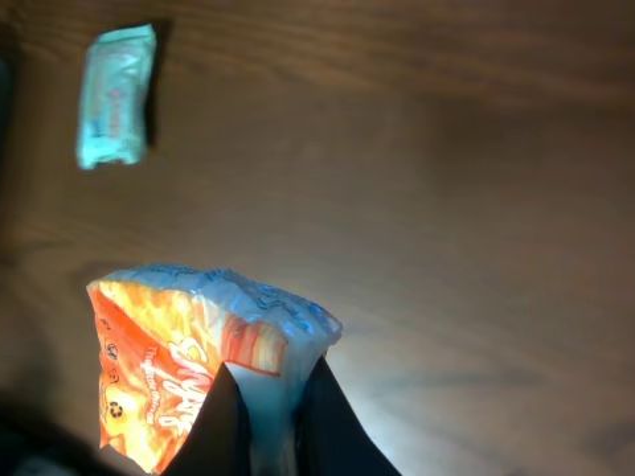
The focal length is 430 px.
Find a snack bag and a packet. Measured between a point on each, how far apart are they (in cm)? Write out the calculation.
Snack bag: pixel (185, 319), depth ≈ 9.7 cm
Packet: pixel (118, 66), depth ≈ 37.6 cm
Offset in the image plane ≈ 20.1 cm
Depth offset = 37.6 - 9.7 = 27.9 cm
Distance = √(offset in the image plane² + depth offset²) = √(20.1² + 27.9²) = 34.4 cm
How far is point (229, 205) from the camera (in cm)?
37.2
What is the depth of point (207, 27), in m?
0.38
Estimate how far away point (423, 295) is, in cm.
31.4
